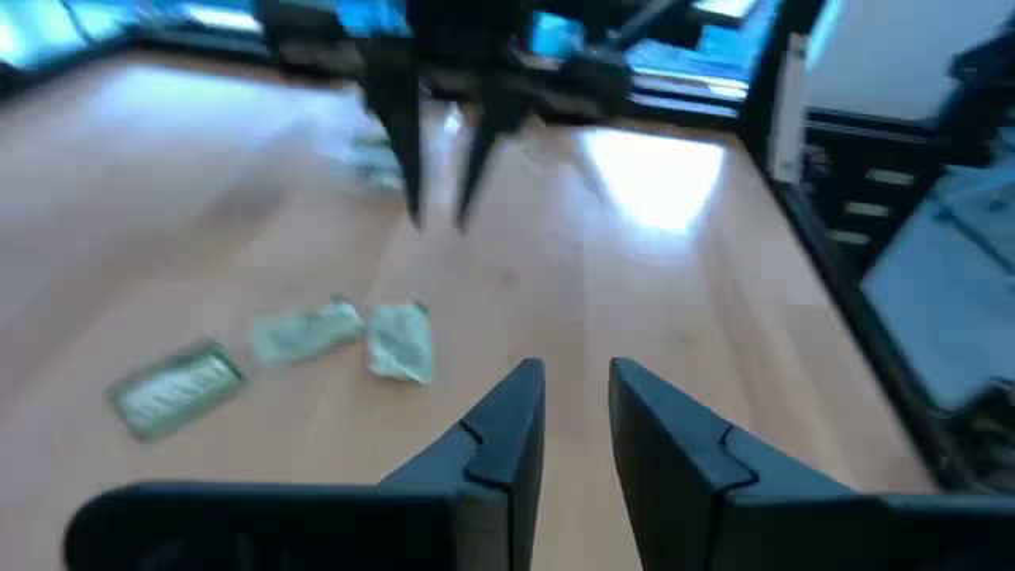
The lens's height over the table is 23.0 centimeters.
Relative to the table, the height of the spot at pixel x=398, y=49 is 14.9 centimeters.
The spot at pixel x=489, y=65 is 14.4 centimeters above the table.
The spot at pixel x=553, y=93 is 13.1 centimeters above the table.
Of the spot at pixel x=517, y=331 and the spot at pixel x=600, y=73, the spot at pixel x=600, y=73 is higher.
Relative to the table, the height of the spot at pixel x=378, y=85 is 13.5 centimeters.
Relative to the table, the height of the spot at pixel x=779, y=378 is 0.0 centimeters.
